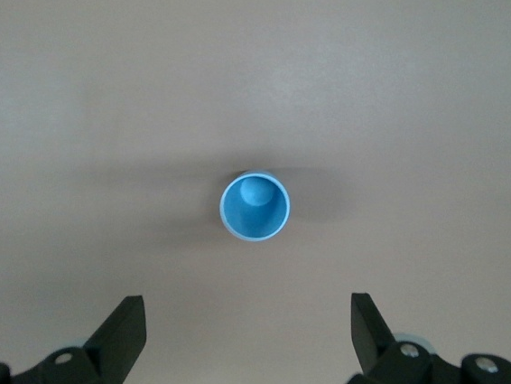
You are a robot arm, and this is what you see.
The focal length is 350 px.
Q1. How far ahead, along the approach direction, is the cup from the gripper fingers?
A1. 0.33 metres

